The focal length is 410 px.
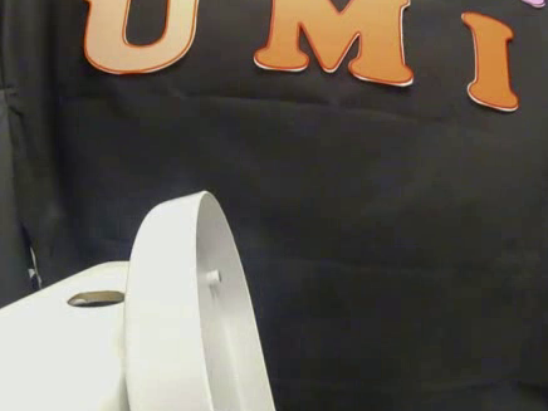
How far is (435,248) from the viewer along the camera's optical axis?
0.980m

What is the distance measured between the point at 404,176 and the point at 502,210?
30.7 centimetres

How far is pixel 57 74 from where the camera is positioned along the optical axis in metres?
0.937

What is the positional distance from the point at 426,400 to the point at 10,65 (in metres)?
1.580

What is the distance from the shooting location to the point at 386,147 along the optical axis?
96.1cm

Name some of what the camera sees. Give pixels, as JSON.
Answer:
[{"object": "toilet lid", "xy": [185, 323]}, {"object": "cistern", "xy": [19, 386]}]

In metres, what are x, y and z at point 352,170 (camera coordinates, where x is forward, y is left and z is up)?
(0.959, -0.185, 0.098)

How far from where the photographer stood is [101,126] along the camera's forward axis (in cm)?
93.6

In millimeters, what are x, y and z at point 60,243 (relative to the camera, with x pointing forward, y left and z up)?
(957, 546, -97)

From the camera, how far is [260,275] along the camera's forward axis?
3.173ft

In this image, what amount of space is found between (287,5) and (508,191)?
0.784 metres

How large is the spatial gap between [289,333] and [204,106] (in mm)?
669

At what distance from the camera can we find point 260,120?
94.6 cm

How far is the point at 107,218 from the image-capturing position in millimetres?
952

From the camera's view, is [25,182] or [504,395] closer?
[25,182]

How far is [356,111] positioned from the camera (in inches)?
37.49
